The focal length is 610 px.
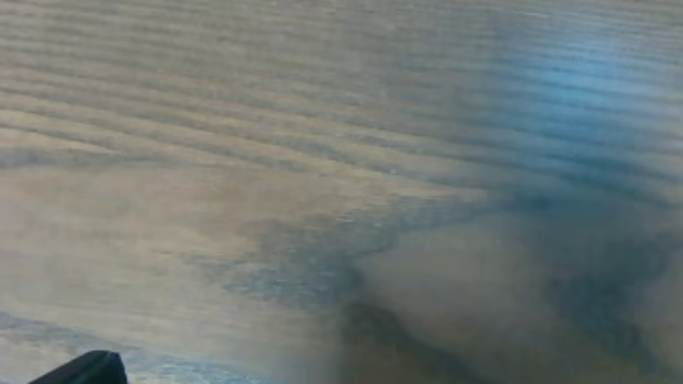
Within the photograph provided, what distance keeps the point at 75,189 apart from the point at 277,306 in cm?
8.8

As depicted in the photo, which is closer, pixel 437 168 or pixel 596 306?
pixel 596 306

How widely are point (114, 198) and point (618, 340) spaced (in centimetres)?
17.8

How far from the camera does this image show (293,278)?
0.674 feet

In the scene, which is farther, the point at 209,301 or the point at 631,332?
the point at 209,301

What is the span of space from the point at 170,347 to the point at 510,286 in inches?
4.39

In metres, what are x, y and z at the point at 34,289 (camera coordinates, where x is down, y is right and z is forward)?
(0.033, -0.103, 0.215)

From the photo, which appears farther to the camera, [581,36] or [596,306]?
[581,36]

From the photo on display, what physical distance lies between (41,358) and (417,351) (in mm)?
121

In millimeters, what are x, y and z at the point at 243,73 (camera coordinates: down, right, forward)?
(-46, -37, 238)

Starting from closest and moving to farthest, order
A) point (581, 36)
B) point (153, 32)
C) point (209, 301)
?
1. point (209, 301)
2. point (581, 36)
3. point (153, 32)

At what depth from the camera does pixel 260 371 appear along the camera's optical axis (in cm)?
19.6

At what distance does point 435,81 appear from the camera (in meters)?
0.23

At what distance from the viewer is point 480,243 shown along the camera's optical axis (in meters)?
0.20

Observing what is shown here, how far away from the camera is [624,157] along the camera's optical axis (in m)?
0.21

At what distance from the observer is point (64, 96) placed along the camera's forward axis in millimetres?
243

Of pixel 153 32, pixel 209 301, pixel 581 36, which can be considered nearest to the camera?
pixel 209 301

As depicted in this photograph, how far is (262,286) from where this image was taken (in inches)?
8.10

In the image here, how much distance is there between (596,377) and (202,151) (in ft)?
0.51

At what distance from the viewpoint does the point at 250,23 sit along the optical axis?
246 millimetres

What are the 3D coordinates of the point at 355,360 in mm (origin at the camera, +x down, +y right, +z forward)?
(53, 5, 193)

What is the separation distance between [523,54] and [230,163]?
11.7 centimetres

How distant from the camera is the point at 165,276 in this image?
211 mm
